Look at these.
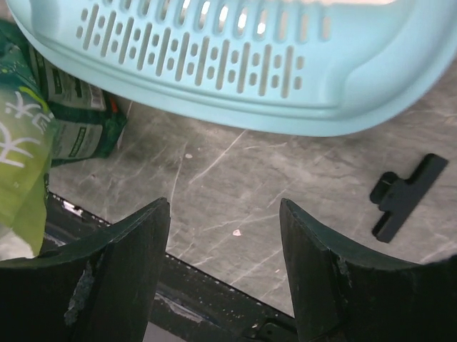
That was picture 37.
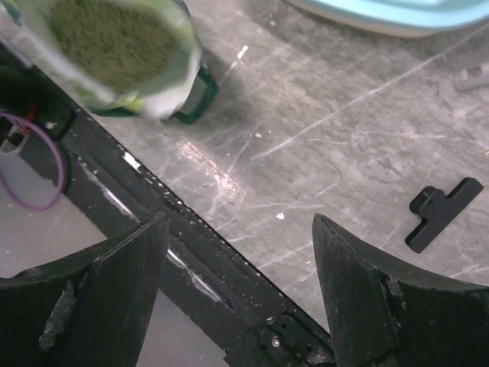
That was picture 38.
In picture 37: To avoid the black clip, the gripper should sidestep left.
